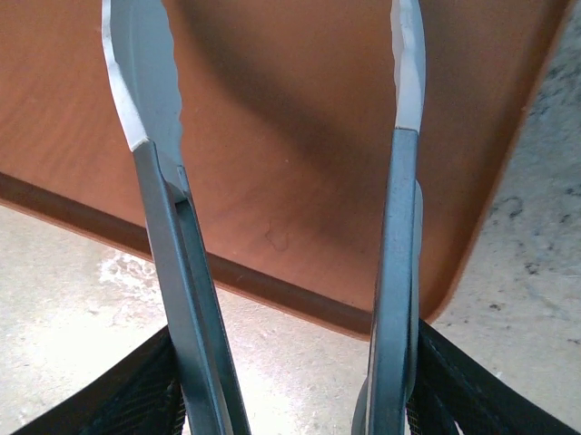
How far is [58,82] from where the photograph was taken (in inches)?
6.17

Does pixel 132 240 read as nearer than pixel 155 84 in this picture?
No

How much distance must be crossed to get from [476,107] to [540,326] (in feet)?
0.366

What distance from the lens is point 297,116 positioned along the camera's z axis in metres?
0.161

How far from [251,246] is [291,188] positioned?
3.3 cm

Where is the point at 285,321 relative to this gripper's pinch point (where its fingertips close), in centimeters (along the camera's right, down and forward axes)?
(-0.4, 1.8, 7.3)

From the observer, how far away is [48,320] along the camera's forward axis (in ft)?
0.543

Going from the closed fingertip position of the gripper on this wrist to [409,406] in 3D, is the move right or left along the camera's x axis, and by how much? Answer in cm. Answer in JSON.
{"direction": "right", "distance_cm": 2.8}

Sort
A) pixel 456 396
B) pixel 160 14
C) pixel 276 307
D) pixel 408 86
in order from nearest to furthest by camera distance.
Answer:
pixel 456 396 → pixel 408 86 → pixel 160 14 → pixel 276 307

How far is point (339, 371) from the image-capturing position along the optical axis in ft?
0.560

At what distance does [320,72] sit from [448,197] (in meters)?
0.082

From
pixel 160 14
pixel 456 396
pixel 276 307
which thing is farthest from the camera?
pixel 276 307

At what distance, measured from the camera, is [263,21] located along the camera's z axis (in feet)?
0.518

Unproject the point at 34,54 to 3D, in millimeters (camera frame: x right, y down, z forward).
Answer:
(-113, -71, 156)

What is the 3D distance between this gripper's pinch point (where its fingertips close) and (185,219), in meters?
0.043

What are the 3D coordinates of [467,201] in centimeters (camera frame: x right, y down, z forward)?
(8.2, -0.6, 16.5)

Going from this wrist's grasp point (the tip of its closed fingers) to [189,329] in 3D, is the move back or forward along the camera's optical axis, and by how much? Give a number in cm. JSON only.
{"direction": "back", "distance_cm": 1.8}

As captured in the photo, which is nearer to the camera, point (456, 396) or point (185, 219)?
point (456, 396)

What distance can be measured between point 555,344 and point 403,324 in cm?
15.0

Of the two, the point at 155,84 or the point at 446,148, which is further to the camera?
the point at 446,148

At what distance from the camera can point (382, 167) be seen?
0.163 metres

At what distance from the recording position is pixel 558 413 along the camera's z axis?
0.574 feet

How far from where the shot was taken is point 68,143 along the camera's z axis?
15.9 cm

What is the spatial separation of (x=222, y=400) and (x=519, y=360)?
6.45 inches

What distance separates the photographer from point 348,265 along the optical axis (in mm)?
165

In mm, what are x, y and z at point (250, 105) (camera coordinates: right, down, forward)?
(-18, -50, 160)

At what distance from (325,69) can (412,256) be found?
0.361 ft
